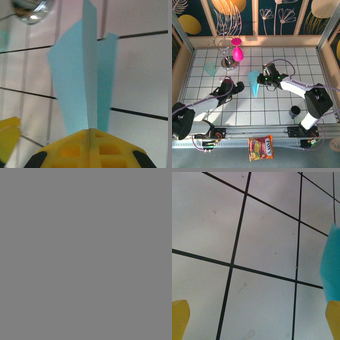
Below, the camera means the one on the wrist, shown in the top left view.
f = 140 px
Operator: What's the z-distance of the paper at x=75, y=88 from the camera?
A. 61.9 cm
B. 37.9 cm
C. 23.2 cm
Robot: C. 23.2 cm
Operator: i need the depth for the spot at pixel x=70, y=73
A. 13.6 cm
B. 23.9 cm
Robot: B. 23.9 cm
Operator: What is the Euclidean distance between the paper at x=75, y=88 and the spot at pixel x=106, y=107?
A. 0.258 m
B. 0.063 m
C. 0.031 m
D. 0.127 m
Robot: B. 0.063 m
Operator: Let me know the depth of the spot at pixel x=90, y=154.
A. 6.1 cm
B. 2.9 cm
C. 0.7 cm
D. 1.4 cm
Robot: A. 6.1 cm
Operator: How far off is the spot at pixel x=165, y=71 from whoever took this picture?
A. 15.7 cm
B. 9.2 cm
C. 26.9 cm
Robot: A. 15.7 cm
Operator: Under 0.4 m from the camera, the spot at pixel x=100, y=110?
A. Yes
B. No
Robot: A. Yes
